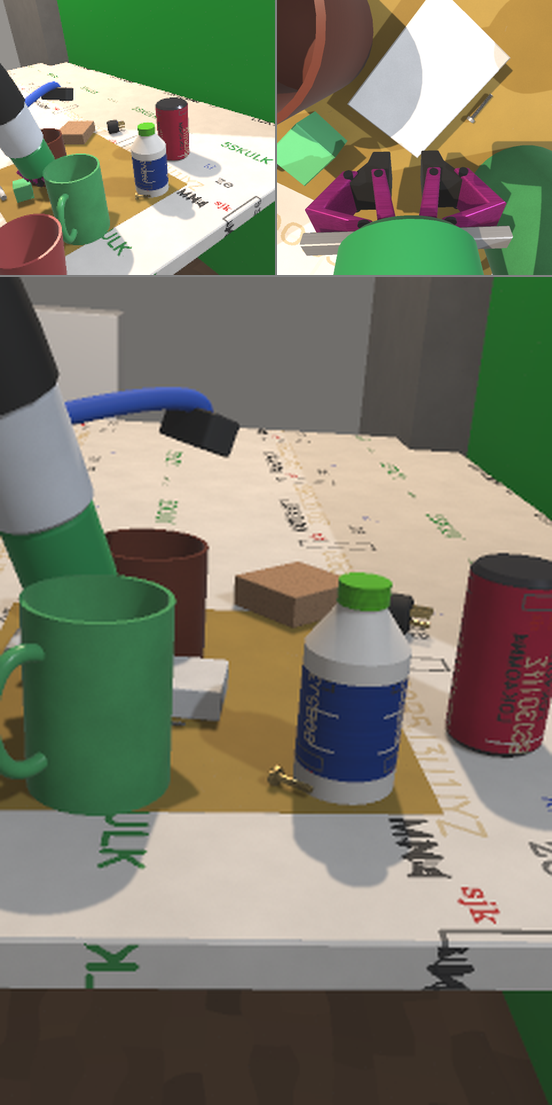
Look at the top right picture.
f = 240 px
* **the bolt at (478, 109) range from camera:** 7 inches.
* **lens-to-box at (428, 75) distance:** 6 inches.
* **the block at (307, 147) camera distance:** 6 inches.
